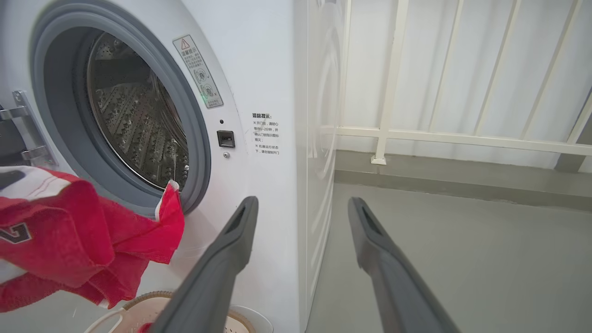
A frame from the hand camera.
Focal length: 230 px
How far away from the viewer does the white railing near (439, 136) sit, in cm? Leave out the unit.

107.0

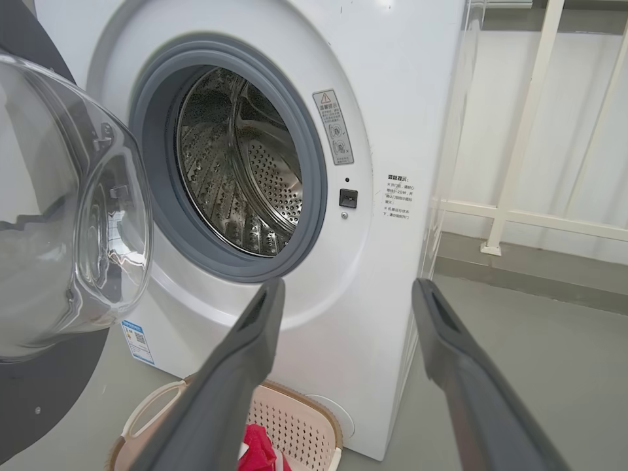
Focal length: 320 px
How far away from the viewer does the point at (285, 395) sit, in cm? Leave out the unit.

51.5

